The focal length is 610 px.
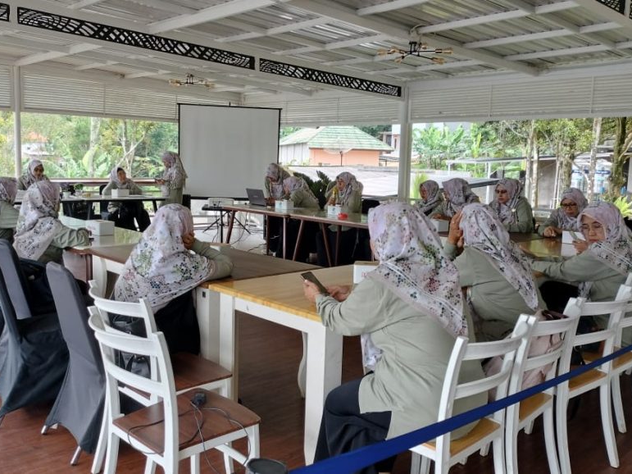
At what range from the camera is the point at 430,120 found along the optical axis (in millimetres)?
9396

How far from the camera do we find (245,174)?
10073mm

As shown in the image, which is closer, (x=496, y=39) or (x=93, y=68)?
(x=496, y=39)

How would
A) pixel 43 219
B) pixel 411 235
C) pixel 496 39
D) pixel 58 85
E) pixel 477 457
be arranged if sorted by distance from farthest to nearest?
pixel 58 85, pixel 496 39, pixel 43 219, pixel 477 457, pixel 411 235

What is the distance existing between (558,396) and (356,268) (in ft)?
3.18

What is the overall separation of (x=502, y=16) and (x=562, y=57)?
90.7 inches

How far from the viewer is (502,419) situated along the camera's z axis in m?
2.09

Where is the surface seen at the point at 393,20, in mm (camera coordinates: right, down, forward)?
(743, -2090, 5853)

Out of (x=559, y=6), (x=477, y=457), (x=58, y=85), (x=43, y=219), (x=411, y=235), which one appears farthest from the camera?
(x=58, y=85)

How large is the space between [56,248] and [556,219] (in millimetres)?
4297

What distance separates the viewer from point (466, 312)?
2061mm

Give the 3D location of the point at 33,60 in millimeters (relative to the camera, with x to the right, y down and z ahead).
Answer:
(-4153, -2593, 8851)

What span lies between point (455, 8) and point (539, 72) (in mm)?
2981

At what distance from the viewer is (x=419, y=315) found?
189cm

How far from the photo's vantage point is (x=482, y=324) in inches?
110

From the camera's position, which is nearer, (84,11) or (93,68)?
(84,11)

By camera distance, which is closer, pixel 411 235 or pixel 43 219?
pixel 411 235

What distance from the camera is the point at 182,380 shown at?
7.77 feet

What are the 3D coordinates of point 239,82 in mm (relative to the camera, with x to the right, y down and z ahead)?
(-1261, -2555, 10010)

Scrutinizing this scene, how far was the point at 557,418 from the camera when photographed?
96.8 inches

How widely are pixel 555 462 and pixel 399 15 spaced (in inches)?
176

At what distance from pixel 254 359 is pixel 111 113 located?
26.2 feet

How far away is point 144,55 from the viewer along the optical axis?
6265 millimetres
